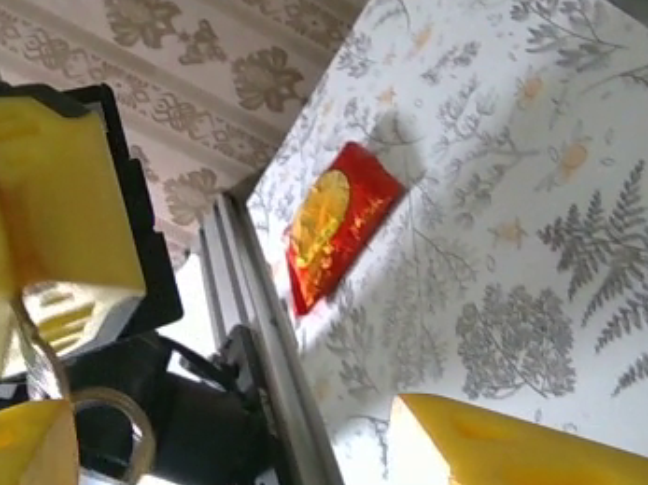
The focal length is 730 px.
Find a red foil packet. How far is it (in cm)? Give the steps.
Location: (353, 196)
Edge pixels: (291, 282), (378, 160)
Size in pixels = sqrt((378 - 291)^2 + (282 - 160)^2) = 150 px
True size ≈ 9.8 cm
Distance from the camera = focal length * true size / size in pixels = 730 * 9.8 / 150 = 47.7 cm
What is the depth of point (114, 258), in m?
0.120
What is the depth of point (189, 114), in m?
0.718
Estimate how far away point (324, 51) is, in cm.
71.1
